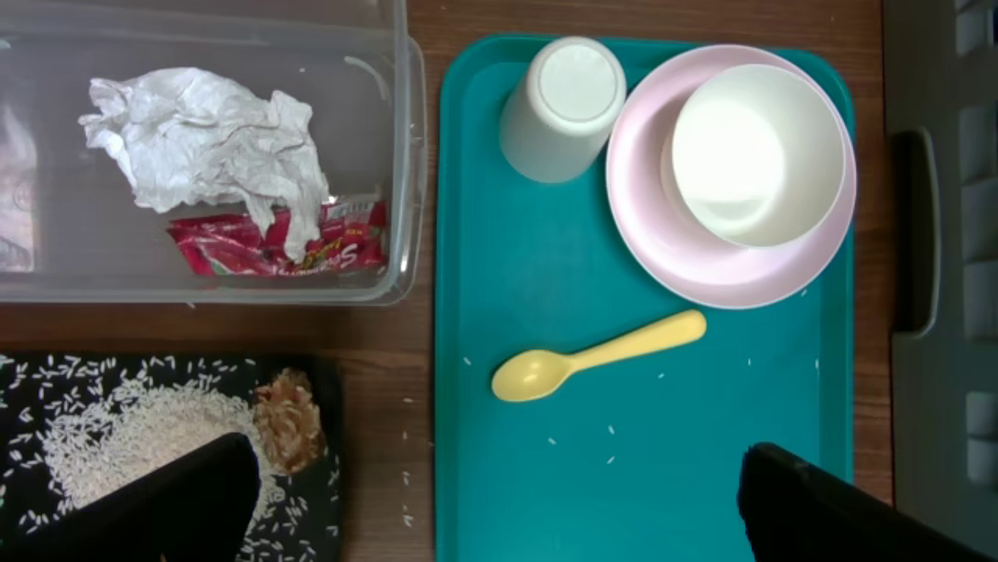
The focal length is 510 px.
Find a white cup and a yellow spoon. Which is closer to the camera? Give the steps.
White cup: at (566, 100), depth ≈ 27.9 cm
Yellow spoon: at (532, 375), depth ≈ 35.0 cm
Depths: 27.9 < 35.0
Closer: white cup
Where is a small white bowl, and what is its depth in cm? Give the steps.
Location: (757, 156)
Edge pixels: (682, 112), (835, 200)
Size in pixels = √((835 - 682)² + (200 - 112)²) = 177 px
Real size ≈ 11.8 cm
Depth = focal length · real size / size in pixels = 510 · 11.8 / 177 = 34.0 cm
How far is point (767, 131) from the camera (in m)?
0.370
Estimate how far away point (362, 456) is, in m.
0.353
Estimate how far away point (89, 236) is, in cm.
33.3
